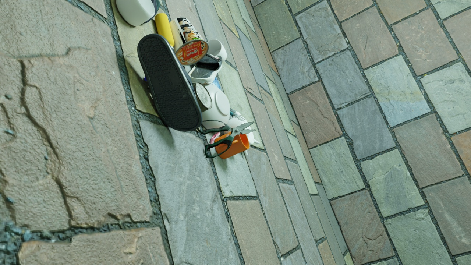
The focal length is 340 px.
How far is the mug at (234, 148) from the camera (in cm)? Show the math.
Edges: (215, 150), (247, 137)
True size ≈ 11.6 cm
Size in the image = √((247 − 215)² + (150 − 137)²) = 35 px
Distance = focal length × true size ÷ size in the image = 340 × 11.6 ÷ 35 = 112.7 cm
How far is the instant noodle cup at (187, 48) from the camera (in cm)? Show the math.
Edges: (170, 22), (200, 59)
True size ≈ 16.2 cm
Size in the image = √((200 − 170)² + (59 − 22)²) = 48 px
Distance = focal length × true size ÷ size in the image = 340 × 16.2 ÷ 48 = 114.8 cm
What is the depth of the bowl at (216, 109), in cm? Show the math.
Edges: (212, 83), (210, 128)
True size ≈ 15.6 cm
Size in the image = √((212 − 210)² + (128 − 83)²) = 45 px
Distance = focal length × true size ÷ size in the image = 340 × 15.6 ÷ 45 = 117.9 cm
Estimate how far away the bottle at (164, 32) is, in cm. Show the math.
Edges: (162, 13), (172, 46)
True size ≈ 11.3 cm
Size in the image = √((172 − 162)² + (46 − 13)²) = 34 px
Distance = focal length × true size ÷ size in the image = 340 × 11.3 ÷ 34 = 113.0 cm
